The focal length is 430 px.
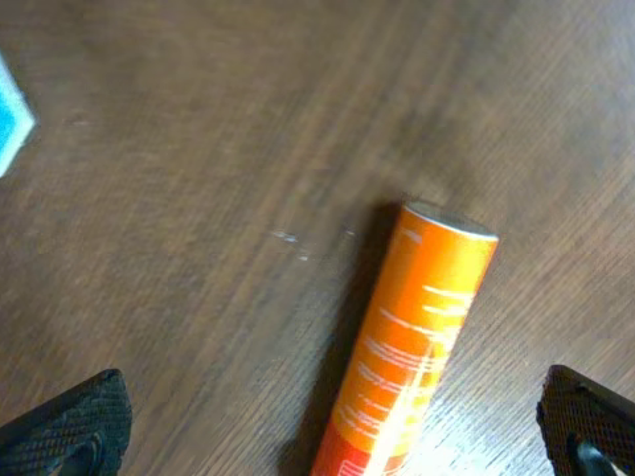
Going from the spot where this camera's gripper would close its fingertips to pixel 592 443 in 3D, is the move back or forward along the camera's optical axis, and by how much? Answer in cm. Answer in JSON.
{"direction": "back", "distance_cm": 2.0}

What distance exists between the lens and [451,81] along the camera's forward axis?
0.401 ft

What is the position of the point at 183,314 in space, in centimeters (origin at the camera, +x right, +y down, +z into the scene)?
(-4.7, 2.7, 15.4)

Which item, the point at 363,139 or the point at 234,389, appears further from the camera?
the point at 234,389

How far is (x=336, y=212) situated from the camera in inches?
5.40

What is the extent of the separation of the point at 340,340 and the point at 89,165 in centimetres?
10.1

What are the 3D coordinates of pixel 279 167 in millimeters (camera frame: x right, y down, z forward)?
(-12, -22, 135)

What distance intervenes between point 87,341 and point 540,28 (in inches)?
7.12

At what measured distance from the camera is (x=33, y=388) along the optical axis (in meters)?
0.170

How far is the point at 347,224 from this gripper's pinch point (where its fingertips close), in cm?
5.8

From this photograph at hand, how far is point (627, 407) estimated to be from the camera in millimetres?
69

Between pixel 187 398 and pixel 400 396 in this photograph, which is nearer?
pixel 400 396

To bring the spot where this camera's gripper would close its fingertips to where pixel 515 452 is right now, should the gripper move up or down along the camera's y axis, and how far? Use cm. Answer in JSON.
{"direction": "down", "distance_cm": 4.8}

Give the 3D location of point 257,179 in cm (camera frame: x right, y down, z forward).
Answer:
(-1.9, -1.8, 13.6)

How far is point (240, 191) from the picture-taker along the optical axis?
138 millimetres

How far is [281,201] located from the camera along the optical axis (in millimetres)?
138

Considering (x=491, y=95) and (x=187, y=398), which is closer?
(x=491, y=95)

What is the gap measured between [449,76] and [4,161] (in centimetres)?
13.6

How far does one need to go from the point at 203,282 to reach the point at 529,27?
127 millimetres

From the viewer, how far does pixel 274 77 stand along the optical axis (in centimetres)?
12.7

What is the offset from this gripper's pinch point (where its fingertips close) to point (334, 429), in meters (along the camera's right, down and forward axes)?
(0.001, 0.027, 0.042)

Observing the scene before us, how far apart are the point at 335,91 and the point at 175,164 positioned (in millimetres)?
55

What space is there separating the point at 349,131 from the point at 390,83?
0.018 m

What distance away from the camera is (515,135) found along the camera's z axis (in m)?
0.125

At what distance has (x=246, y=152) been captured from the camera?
0.440 ft
